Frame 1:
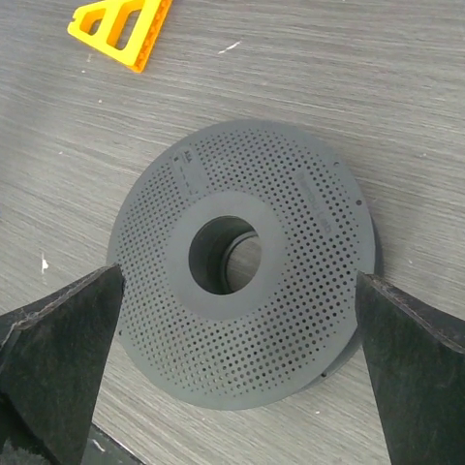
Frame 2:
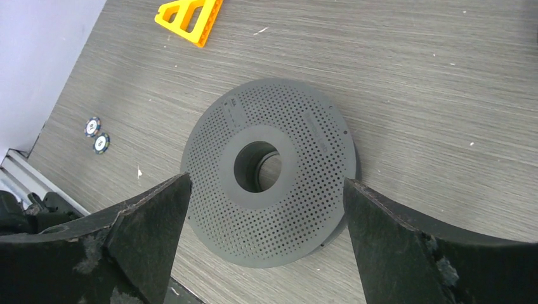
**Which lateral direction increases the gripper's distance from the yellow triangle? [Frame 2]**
right

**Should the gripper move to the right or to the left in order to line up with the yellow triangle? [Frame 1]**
left

